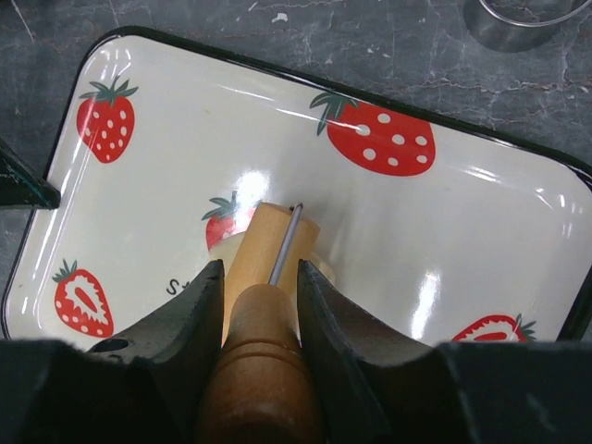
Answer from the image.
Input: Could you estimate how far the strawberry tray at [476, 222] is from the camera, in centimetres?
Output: 23.9 cm
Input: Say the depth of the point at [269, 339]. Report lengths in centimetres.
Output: 10.3 cm
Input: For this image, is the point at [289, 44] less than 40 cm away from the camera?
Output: yes
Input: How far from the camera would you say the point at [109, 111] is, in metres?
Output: 0.290 m
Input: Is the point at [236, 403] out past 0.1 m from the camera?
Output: no
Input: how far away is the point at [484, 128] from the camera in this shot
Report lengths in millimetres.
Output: 226 mm
